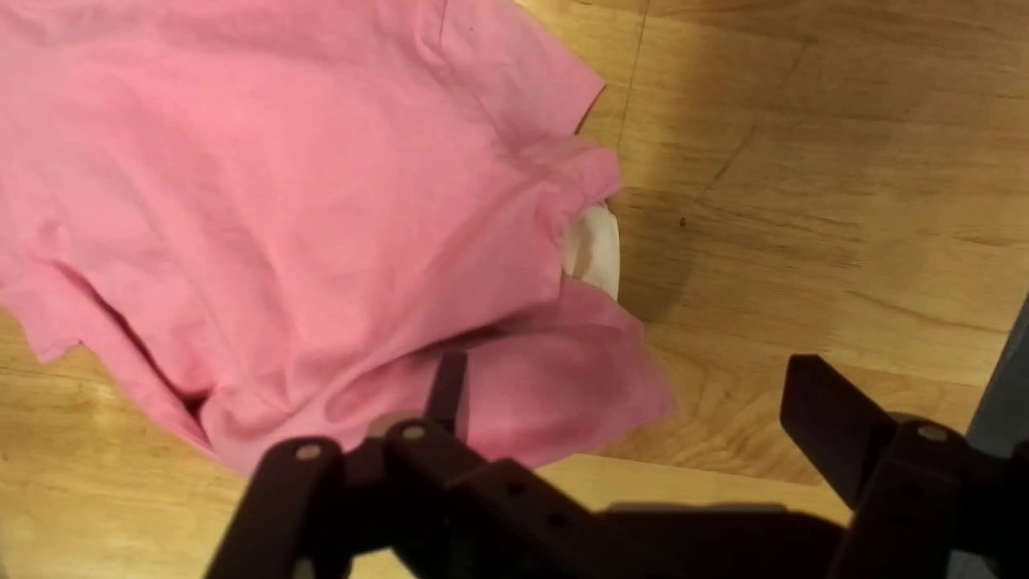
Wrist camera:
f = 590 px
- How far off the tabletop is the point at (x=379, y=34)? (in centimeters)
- It's 5.3 cm up.
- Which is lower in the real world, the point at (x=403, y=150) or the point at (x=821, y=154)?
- The point at (x=821, y=154) is lower.
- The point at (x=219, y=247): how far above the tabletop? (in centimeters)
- Its height is 9.0 cm.
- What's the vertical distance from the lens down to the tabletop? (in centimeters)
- It's 29.6 cm up.
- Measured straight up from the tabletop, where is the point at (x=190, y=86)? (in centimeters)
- It's 7.2 cm up.
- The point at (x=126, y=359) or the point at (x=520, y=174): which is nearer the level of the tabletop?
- The point at (x=126, y=359) is lower.
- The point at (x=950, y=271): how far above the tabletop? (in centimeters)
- It's 0.0 cm up.
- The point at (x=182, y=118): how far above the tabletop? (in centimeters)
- Its height is 7.5 cm.
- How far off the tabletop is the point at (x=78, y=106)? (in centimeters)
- Its height is 6.8 cm.
